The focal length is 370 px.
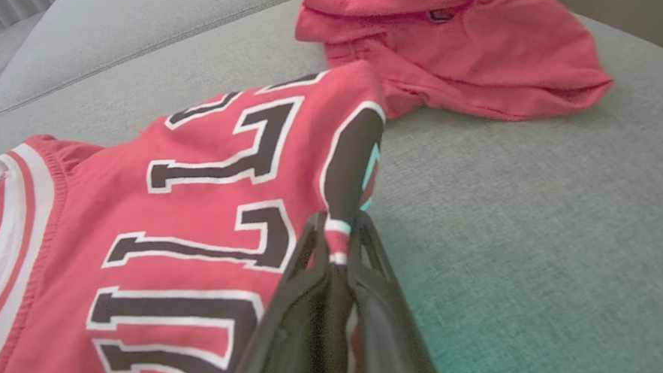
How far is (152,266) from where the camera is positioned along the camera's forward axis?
4.58 inches

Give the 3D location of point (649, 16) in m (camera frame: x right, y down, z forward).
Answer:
(0.438, -0.234, 0.495)

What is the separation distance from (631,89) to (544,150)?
2.83 inches

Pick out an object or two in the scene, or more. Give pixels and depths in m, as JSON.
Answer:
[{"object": "jersey", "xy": [154, 231], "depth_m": 0.126}]

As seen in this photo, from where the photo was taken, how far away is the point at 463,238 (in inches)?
6.13

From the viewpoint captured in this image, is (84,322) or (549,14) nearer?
(84,322)

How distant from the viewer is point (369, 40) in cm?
19.8

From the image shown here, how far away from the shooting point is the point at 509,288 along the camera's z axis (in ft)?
0.453

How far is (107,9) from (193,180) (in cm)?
68.7

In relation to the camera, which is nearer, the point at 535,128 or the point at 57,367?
the point at 57,367

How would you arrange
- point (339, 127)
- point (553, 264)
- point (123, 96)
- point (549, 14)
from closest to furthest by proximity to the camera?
point (339, 127), point (553, 264), point (549, 14), point (123, 96)

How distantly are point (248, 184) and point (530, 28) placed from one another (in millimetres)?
162

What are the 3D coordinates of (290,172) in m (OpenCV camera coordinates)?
(-0.012, -0.004, 0.109)

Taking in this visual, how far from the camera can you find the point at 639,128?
17.7 cm

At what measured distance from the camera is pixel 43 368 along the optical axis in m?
0.117

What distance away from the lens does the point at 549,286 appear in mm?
135

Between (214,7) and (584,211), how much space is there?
22.78 inches

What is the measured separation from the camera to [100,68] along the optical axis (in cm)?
54.3
